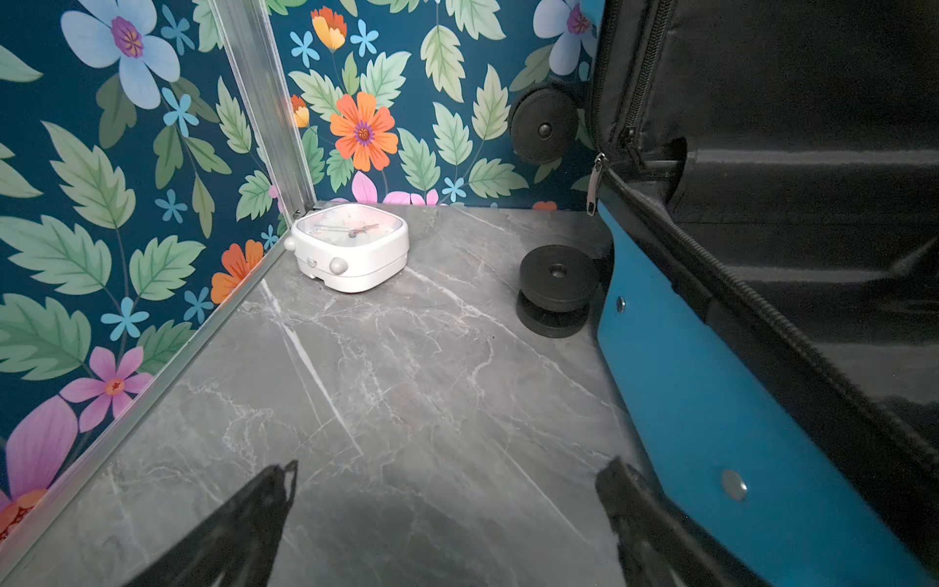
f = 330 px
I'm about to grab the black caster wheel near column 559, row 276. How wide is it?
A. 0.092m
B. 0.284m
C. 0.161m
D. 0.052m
D
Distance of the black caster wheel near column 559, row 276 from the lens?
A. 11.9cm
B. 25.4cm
B
